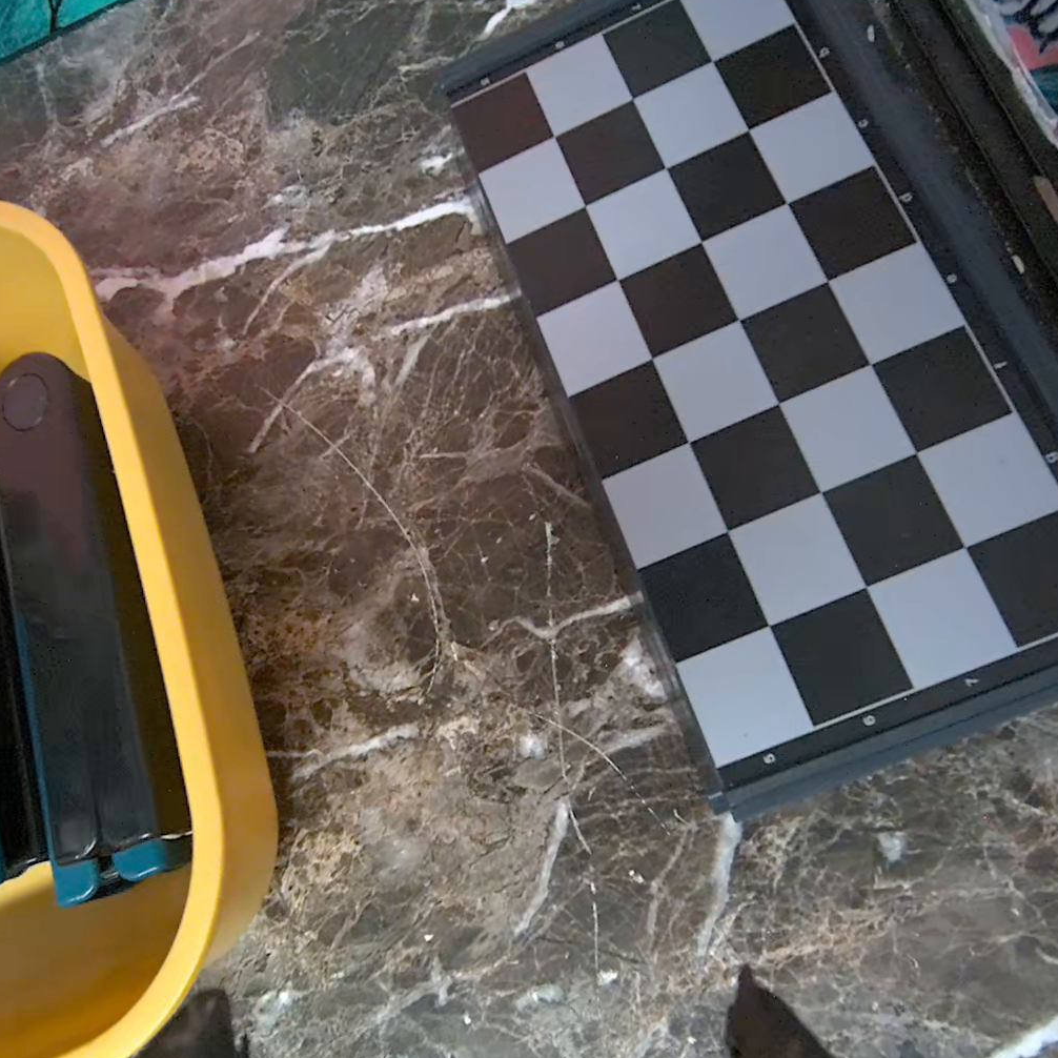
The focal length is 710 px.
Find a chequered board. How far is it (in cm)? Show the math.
Position in the image: (859, 541)
Edge pixels: (581, 444), (953, 289)
Apparent size = √((953 - 581)² + (444 - 289)²) = 403 px
Real size ≈ 11.4 cm
Distance = focal length · real size / apparent size = 710 · 11.4 / 403 = 20.1 cm
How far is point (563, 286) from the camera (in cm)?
22.6
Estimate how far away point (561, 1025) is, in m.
0.221
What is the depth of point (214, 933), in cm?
17.2
